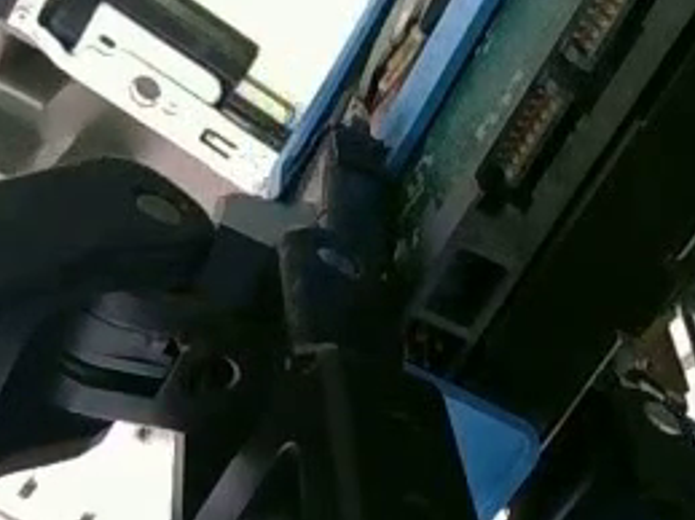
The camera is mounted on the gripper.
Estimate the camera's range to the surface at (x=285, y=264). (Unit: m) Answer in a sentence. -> From the viewpoint of this photo, the surface at (x=285, y=264) is 0.118 meters away.
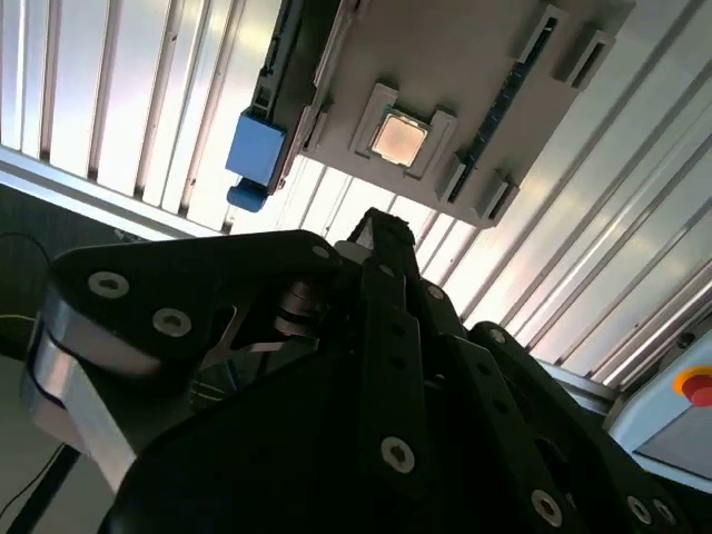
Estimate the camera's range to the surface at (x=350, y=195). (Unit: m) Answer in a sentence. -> From the viewpoint of this photo, the surface at (x=350, y=195) is 0.373 meters away.
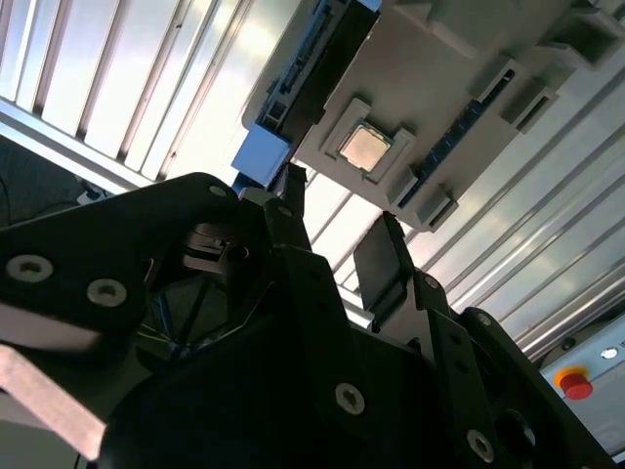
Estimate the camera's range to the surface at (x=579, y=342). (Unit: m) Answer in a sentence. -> From the viewpoint of this photo, the surface at (x=579, y=342) is 0.420 meters away.
